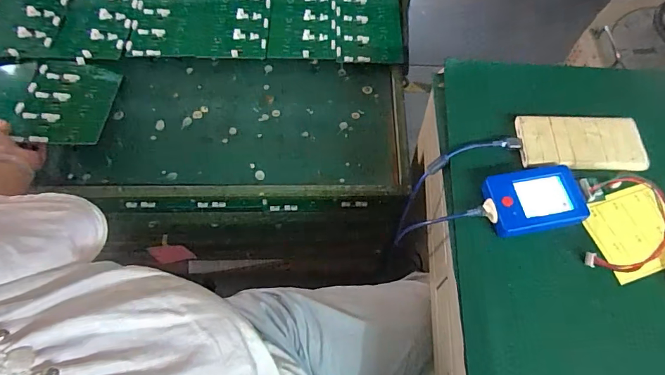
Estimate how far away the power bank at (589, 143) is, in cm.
50.7
